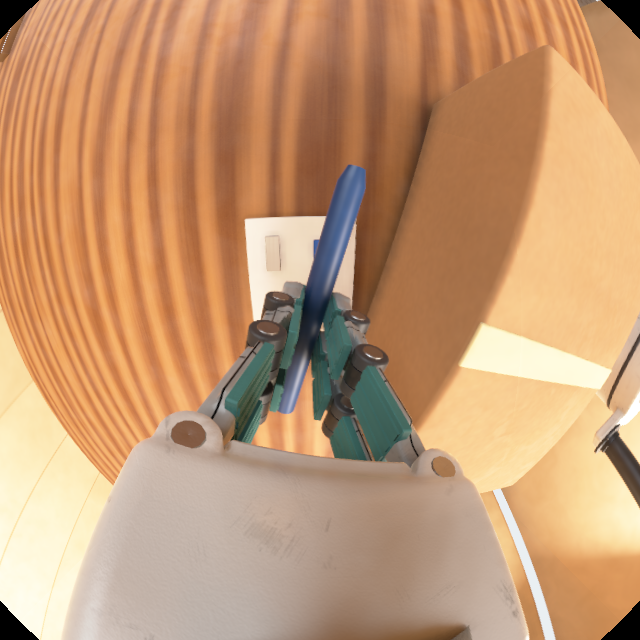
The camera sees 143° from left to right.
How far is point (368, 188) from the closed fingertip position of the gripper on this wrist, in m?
0.186

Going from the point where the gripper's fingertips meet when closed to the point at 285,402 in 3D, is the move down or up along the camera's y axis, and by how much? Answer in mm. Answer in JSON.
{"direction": "down", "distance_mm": 50}

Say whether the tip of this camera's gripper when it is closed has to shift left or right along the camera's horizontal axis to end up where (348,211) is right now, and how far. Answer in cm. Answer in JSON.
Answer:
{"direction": "right", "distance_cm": 2.2}

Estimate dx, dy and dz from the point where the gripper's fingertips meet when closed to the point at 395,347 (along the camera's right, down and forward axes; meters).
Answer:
(0.071, 0.014, 0.063)

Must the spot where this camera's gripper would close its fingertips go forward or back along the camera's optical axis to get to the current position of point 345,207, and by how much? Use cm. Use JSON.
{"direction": "back", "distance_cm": 2.7}

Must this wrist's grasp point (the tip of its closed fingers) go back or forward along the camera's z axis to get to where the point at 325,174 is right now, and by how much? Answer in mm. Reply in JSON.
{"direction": "forward", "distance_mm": 88}

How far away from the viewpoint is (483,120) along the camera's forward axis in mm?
114

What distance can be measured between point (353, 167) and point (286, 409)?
0.537 feet

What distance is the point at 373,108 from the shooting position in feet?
0.661

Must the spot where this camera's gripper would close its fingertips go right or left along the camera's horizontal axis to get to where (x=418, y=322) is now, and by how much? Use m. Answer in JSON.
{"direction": "right", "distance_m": 0.080}

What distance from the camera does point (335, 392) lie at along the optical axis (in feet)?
0.401

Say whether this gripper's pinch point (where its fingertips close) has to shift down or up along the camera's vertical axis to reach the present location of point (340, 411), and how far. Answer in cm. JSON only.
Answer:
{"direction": "down", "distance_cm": 3.0}

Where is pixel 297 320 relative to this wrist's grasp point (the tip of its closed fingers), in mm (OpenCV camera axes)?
(-2, -9, -39)

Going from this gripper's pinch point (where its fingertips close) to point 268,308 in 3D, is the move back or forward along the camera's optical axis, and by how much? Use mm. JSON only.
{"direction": "back", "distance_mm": 28}

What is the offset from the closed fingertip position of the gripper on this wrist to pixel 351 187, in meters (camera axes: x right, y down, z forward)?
(0.023, -0.076, -0.032)

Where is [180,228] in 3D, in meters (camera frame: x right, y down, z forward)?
(-0.162, -0.106, 0.254)

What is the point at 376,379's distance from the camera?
8.6 centimetres

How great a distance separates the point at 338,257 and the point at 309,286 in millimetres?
23

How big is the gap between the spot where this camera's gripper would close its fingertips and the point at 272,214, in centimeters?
16.7
